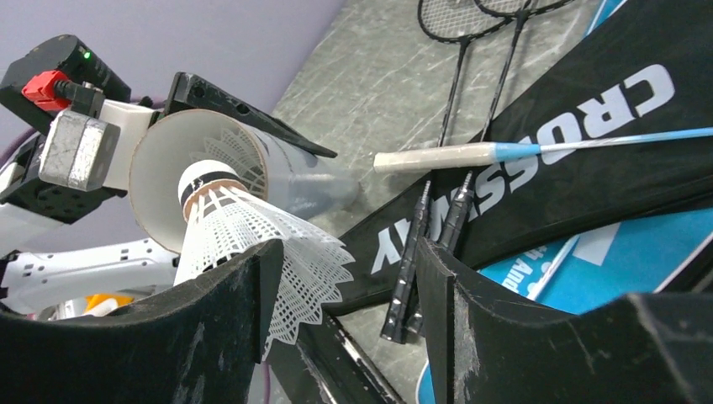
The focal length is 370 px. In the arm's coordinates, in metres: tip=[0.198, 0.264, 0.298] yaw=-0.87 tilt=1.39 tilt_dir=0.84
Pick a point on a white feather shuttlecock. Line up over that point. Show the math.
White feather shuttlecock: at (234, 220)
Going straight down, the gripper lands at: (523, 325)
Error right in the image ≈ -0.017 m
Error up in the image ≈ 0.000 m
Image right, in the arm's axes = (cos(yaw), sin(yaw)) = (cos(-0.87), sin(-0.87)) = (0.645, -0.764)
Image up, in the arm's axes = (-sin(yaw), cos(yaw)) = (0.764, 0.645)
Move = error right × image right + error up × image up = -0.017 × (0.645, -0.764) + 0.000 × (0.764, 0.645) = (-0.011, 0.013) m
Goal = tip + move = (0.198, 0.264) + (-0.011, 0.013) = (0.187, 0.277) m
Length of the move = √((-0.011)² + 0.013²) = 0.017 m
Already lined up (within 0.02 m)? 0.017 < 0.02, so yes
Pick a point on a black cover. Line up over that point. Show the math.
Black cover: at (548, 199)
Going straight down, the gripper lands at: (523, 325)
Error right in the image ≈ 0.048 m
Error up in the image ≈ 0.115 m
Image right, in the arm's axes = (cos(yaw), sin(yaw)) = (cos(-0.87), sin(-0.87)) = (0.645, -0.764)
Image up, in the arm's axes = (-sin(yaw), cos(yaw)) = (0.764, 0.645)
Move = error right × image right + error up × image up = 0.048 × (0.645, -0.764) + 0.115 × (0.764, 0.645) = (0.119, 0.038) m
Goal = tip + move = (0.198, 0.264) + (0.119, 0.038) = (0.317, 0.302) m
Length of the move = √(0.119² + 0.038²) = 0.125 m
Already lined up (within 0.02 m)? 0.125 ≥ 0.02, so no
